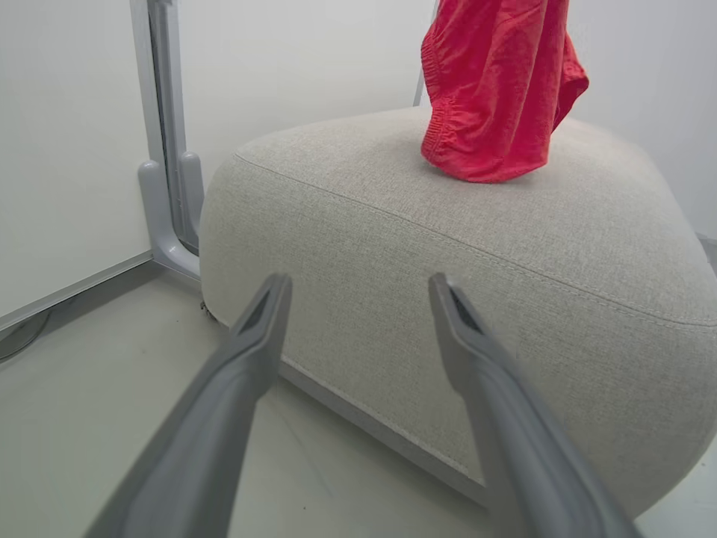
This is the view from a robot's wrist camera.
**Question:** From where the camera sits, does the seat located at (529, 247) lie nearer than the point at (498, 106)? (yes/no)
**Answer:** yes

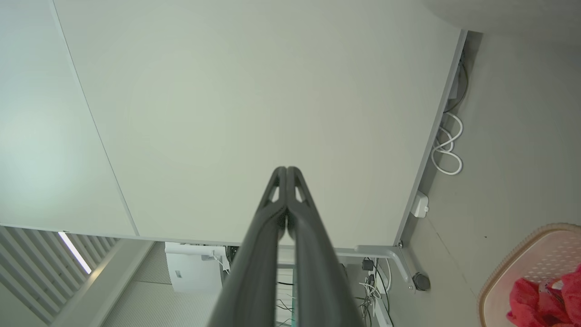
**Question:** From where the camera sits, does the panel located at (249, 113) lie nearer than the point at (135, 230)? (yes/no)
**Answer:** yes

